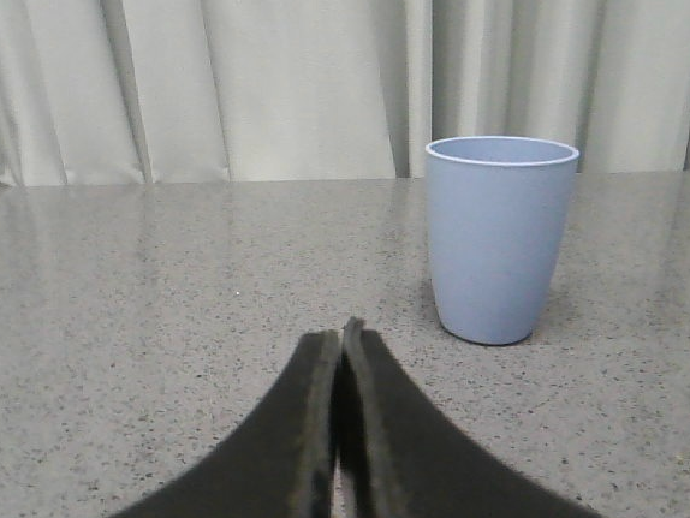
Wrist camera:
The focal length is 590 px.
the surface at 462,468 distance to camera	72 mm
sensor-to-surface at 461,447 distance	77 mm
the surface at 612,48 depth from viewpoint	688 mm
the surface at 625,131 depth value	711 mm
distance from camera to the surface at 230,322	358 mm
